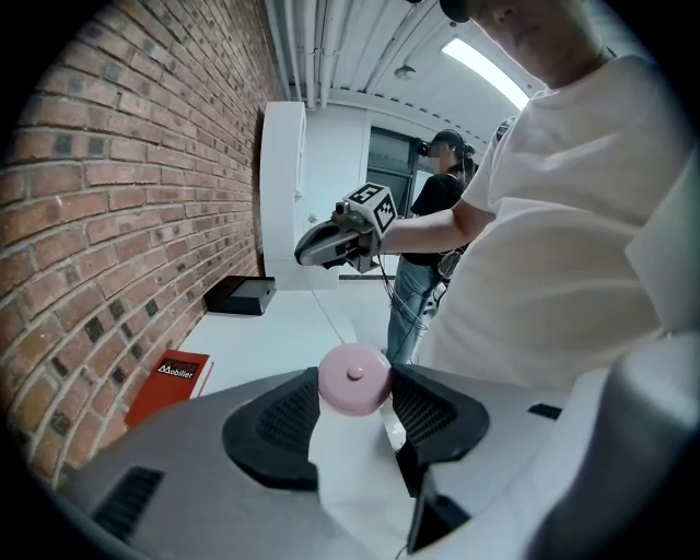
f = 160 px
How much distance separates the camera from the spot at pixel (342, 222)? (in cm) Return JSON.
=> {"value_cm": 28.4}
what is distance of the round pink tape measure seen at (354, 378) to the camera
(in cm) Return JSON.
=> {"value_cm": 9.5}
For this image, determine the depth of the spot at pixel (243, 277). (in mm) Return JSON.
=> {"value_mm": 716}
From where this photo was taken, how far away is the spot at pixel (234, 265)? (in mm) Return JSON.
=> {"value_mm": 828}
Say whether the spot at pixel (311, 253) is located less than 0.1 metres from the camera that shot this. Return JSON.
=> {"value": false}
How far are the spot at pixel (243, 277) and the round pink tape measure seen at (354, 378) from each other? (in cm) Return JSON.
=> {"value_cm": 82.2}
